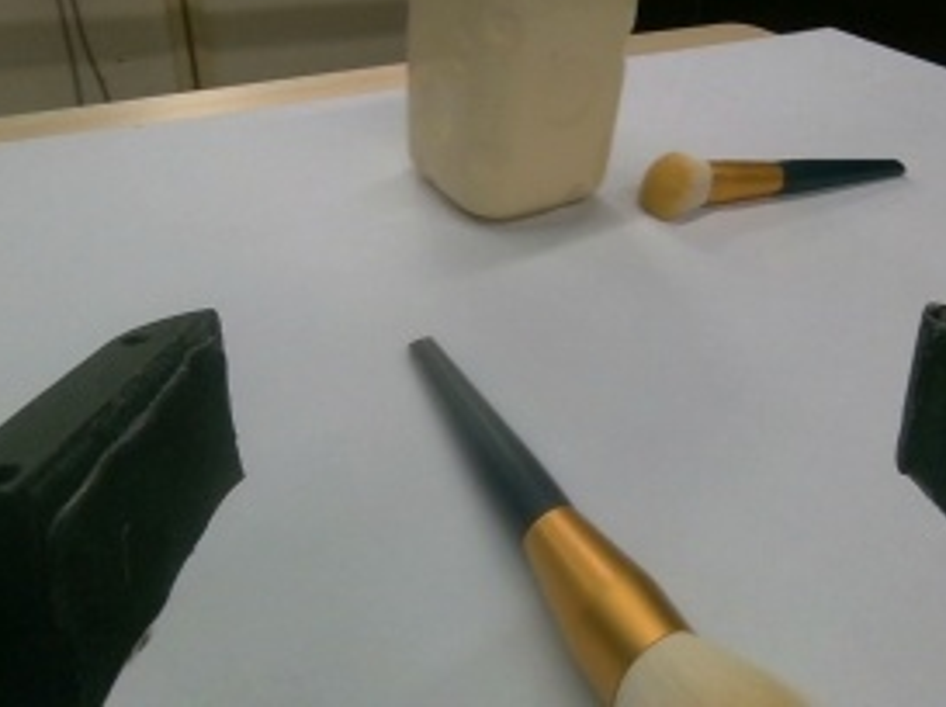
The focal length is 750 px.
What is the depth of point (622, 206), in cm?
37.7
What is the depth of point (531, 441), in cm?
24.1
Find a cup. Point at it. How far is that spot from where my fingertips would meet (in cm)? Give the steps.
Where the fingertips would meet: at (557, 341), depth ≈ 11.4 cm
Cup: at (521, 1), depth ≈ 28.9 cm
Ahead = object depth − fingertip depth = 28.9 − 11.4 = 17.5 cm
Right of the fingertips ≈ 0.1 cm
Down from the fingertips ≈ -11.9 cm
Straight-line distance = √(ahead² + right² + down²) = √(17.5² + 0.1² + (-11.9)²) = 21.2 cm
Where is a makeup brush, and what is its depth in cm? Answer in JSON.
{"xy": [646, 663], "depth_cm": 15.4}
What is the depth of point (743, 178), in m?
0.379
